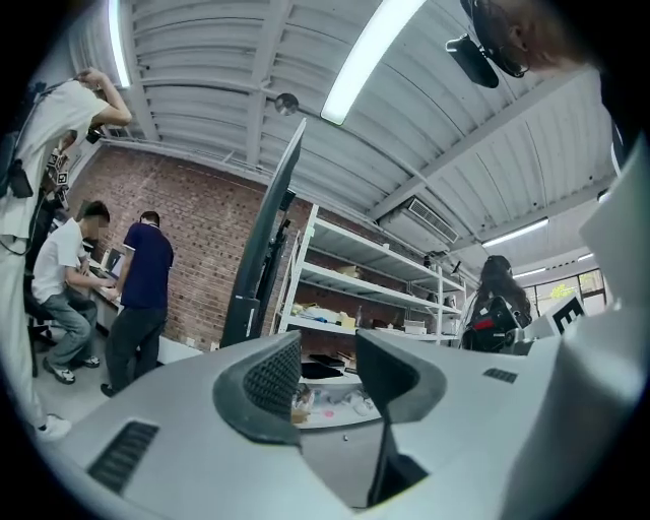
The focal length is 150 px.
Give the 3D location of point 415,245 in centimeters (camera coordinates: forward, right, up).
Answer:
(259.4, 166.8, 23.5)

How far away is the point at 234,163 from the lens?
1.703 m

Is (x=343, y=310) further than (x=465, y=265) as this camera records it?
No

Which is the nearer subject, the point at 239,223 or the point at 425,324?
the point at 239,223

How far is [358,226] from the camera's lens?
7.724 ft

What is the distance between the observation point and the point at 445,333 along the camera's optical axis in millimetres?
1979

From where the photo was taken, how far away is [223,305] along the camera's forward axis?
140.3 cm

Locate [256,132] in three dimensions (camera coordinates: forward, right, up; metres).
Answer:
(1.388, -0.802, 1.454)

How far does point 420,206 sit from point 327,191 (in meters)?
1.413

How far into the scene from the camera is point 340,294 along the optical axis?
6.334 ft

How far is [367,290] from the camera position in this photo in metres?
1.588

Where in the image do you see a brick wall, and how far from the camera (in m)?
(198, 218), 1.483 m

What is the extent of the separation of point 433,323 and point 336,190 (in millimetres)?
3136

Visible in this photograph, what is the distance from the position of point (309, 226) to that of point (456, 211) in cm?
215.4

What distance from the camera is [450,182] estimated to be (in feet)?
5.174

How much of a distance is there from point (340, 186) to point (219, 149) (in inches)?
77.18

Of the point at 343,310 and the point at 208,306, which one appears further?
the point at 343,310

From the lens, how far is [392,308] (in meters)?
2.220
